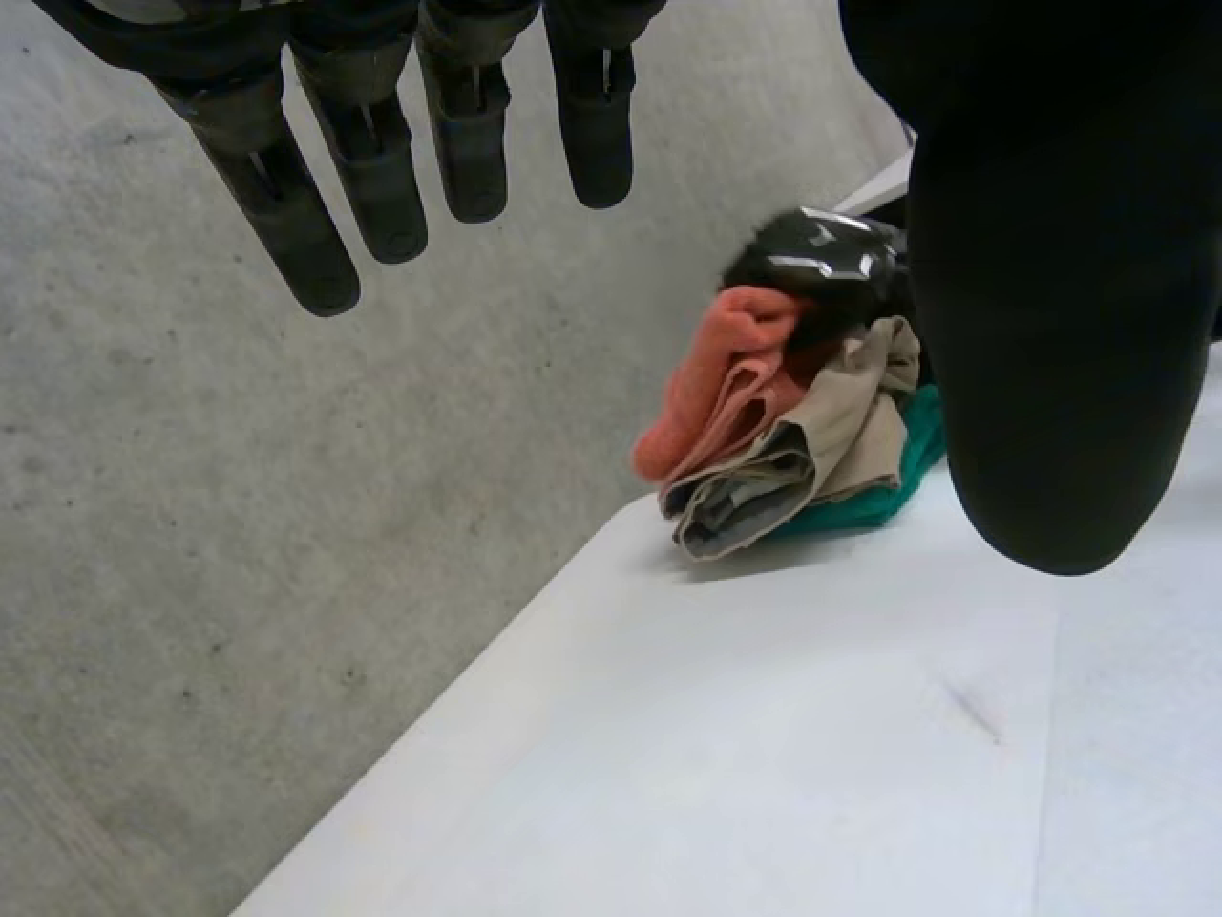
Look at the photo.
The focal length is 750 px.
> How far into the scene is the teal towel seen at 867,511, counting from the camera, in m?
0.585 metres or so.
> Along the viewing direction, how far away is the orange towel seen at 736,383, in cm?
58.3 centimetres, roughly.
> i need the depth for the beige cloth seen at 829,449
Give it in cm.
That's 53.9 centimetres.
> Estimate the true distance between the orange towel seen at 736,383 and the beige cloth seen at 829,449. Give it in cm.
The distance is about 9.1 centimetres.
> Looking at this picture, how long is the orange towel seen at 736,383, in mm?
I'd guess 158 millimetres.
